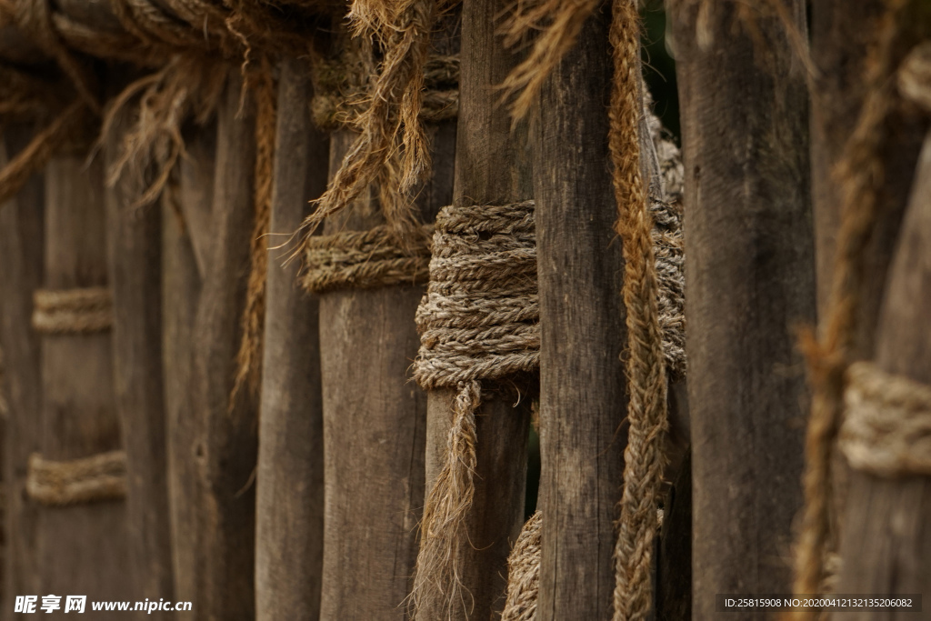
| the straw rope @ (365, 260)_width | 0.06 meters |
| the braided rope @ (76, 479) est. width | 0.07 meters |
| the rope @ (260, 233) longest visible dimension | 0.44 meters |
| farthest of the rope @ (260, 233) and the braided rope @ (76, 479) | the braided rope |
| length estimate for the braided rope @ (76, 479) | 0.15 meters |
